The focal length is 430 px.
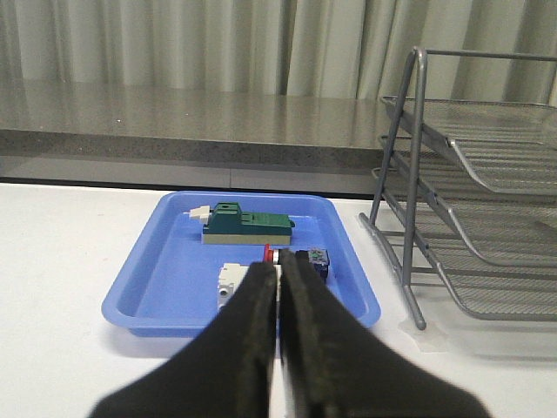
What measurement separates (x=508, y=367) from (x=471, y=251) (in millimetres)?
122

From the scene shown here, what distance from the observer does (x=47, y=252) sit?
1.765 ft

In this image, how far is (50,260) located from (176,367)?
524 mm

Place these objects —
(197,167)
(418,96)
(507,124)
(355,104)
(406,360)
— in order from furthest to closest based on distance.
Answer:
(355,104) > (197,167) > (507,124) > (418,96) > (406,360)

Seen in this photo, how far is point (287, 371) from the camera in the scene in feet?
0.314

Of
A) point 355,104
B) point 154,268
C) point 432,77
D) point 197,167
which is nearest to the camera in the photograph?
point 154,268

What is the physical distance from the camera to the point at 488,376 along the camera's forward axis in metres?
0.381

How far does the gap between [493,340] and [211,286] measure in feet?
0.971

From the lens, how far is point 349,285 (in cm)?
46.9

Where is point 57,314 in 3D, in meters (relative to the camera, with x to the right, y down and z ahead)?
(-0.218, 0.123, 0.425)

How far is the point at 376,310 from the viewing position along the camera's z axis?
40.9 centimetres

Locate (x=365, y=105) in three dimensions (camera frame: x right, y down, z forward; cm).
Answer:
(23.6, -23.1, 117.7)

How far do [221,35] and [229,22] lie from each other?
0.047 metres

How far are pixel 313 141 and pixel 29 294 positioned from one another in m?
0.485

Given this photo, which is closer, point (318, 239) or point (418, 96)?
point (418, 96)

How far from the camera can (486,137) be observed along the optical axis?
57.2cm

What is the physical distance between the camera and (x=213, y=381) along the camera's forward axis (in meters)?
0.063

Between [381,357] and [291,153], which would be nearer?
[381,357]

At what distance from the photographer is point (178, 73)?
1263 millimetres

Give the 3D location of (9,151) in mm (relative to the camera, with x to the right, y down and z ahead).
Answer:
(-455, -64, 725)

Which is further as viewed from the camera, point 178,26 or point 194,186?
point 178,26

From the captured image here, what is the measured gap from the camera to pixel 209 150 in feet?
2.386

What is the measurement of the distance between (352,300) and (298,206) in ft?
0.817
